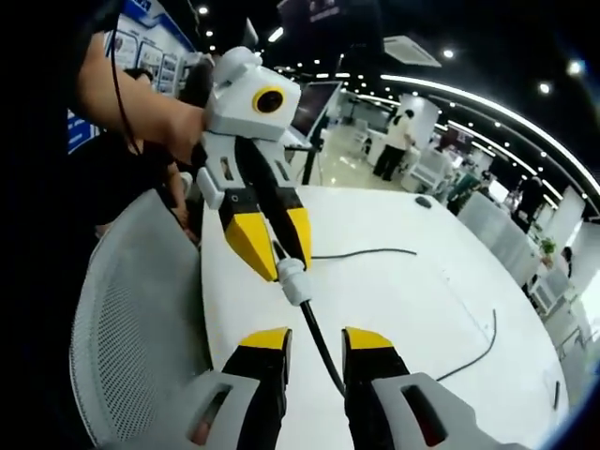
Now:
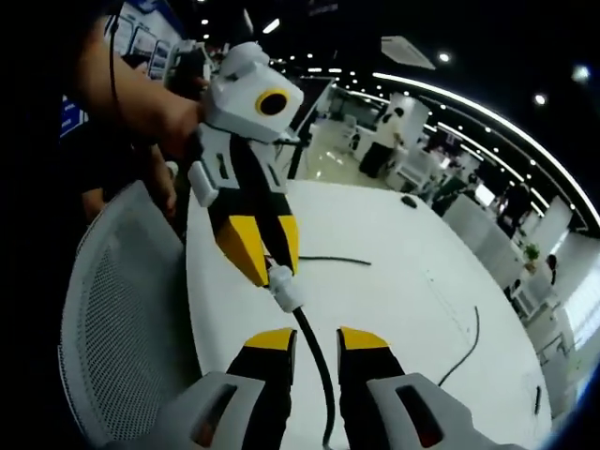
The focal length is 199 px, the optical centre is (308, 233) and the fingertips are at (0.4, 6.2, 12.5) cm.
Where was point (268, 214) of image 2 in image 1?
[277, 209]
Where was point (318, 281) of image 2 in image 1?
[332, 280]
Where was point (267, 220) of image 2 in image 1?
[275, 216]
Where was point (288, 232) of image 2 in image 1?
[298, 226]
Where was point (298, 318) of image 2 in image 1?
[305, 314]
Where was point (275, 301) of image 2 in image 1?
[284, 294]
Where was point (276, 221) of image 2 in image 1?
[285, 216]
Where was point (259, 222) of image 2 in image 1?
[266, 218]
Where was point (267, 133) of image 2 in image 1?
[269, 130]
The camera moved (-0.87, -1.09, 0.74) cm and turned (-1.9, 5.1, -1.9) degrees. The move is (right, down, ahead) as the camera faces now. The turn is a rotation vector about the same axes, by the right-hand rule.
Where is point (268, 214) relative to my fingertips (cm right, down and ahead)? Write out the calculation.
Same point in image 1: (277, 209)
Lens distortion: small
With the camera's turn undone = (277, 209) rotated by (1.9, -5.1, 1.9) degrees = (259, 200)
Shift in y = 200 − 214 = -14 px
Pixels from centre = 200 − 233 = -33 px
Depth = (focal length × move down − pixels from centre × move ahead) ÷ shift = (199 × (-1.09) − (-33) × 0.74) ÷ (-14) = (-216.91 − (-24.42)) ÷ (-14) = -192.49 ÷ (-14) = 13.7 cm
Right of the camera = (x − centre x) × depth ÷ focal length = (268 − 308) × 13.7 ÷ 199 = -2.8 cm
Down from the camera = (y − centre y) × depth ÷ focal length = (214 − 233) × 13.7 ÷ 199 = -1.3 cm
From the fingertips = (right, down, depth) − fingertips = (-2.8, -1.3, 13.7) − (0.4, 6.2, 12.5) = (-3.2, -7.5, 1.2) cm
Is that point where the fingertips would close? no
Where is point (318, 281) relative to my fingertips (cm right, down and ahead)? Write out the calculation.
Same point in image 1: (332, 280)
Lens distortion: small
With the camera's turn undone = (332, 280) rotated by (1.9, -5.1, 1.9) degrees = (313, 273)
Shift in y = 273 − 281 = -8 px, too small to triangulate
Depth ≈ 37.6 cm
Right of the camera ≈ 1.8 cm
Down from the camera ≈ 9.3 cm
From the fingertips = (right, down, depth) − fingertips = (1.8, 9.3, 37.6) − (0.4, 6.2, 12.5) = (1.4, 3.1, 25.1) cm
Is that point where the fingertips would close? no
